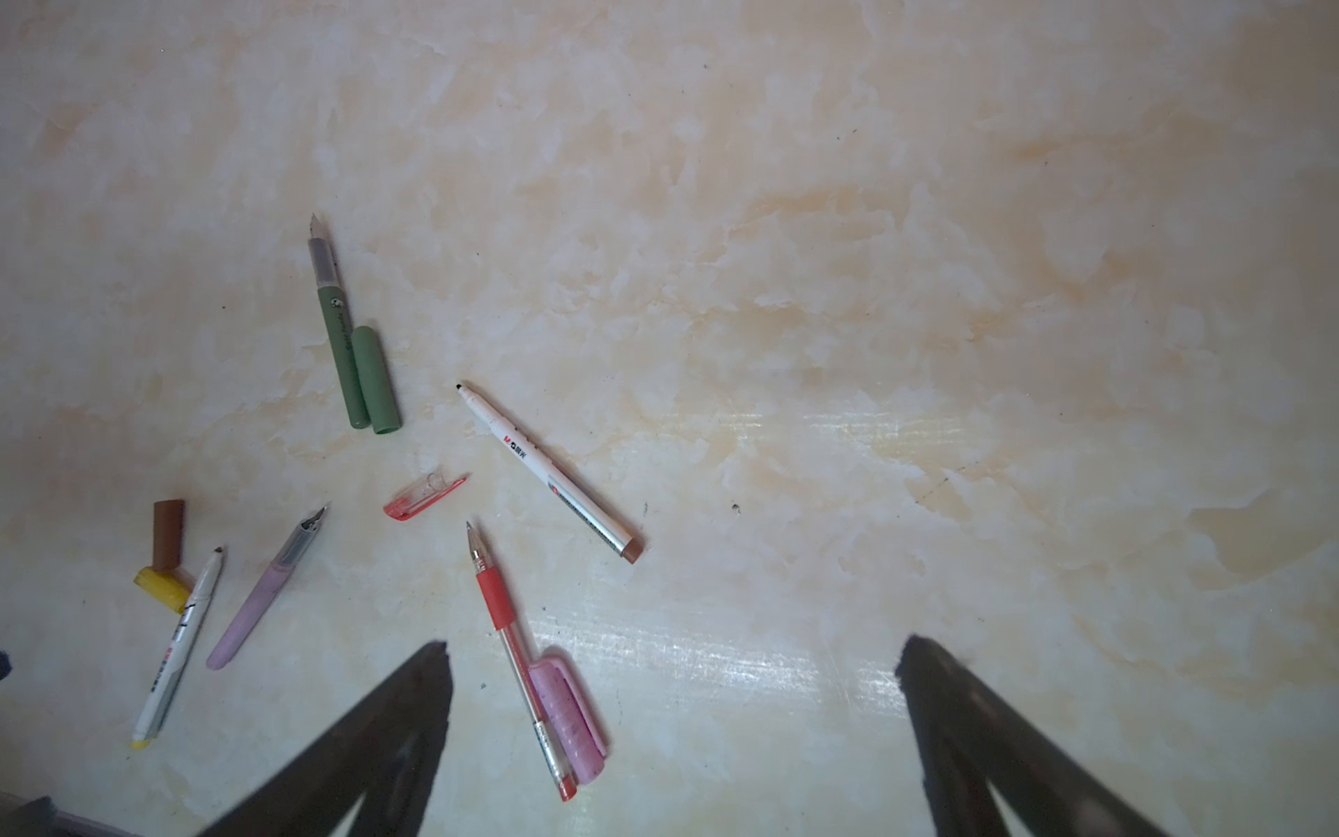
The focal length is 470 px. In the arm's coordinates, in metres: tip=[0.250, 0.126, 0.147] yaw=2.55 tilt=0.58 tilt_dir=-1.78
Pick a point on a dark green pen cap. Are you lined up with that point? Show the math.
Dark green pen cap: at (374, 381)
Where the gripper would land: (738, 527)
Offset right in the image ≈ -0.201 m
Offset up in the image ≈ 0.071 m
Image right, in the arm's axes = (cos(yaw), sin(yaw)) = (cos(2.55), sin(2.55)) = (-0.830, 0.558)
Image up, in the arm's axes = (-sin(yaw), cos(yaw)) = (-0.558, -0.830)
Move = offset right · image right + offset up · image up = -0.201 · (-0.830, 0.558) + 0.071 · (-0.558, -0.830) = (0.127, -0.171) m
New position = tip + move = (0.250, 0.126) + (0.127, -0.171) = (0.377, -0.045) m
Length of the move = √(0.127² + (-0.171)²) = 0.213 m
Lined up (within 0.02 m)? 0.213 ≥ 0.02, so no
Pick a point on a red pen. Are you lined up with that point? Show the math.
Red pen: at (490, 579)
Where the gripper would land: (738, 527)
Offset right in the image ≈ -0.129 m
Offset up in the image ≈ -0.028 m
Image right, in the arm's axes = (cos(yaw), sin(yaw)) = (cos(2.55), sin(2.55)) = (-0.830, 0.558)
Image up, in the arm's axes = (-sin(yaw), cos(yaw)) = (-0.558, -0.830)
Move = offset right · image right + offset up · image up = -0.129 · (-0.830, 0.558) + (-0.028) · (-0.558, -0.830) = (0.123, -0.049) m
New position = tip + move = (0.250, 0.126) + (0.123, -0.049) = (0.373, 0.077) m
Length of the move = √(0.123² + (-0.049)²) = 0.132 m
Lined up (within 0.02 m)? 0.132 ≥ 0.02, so no
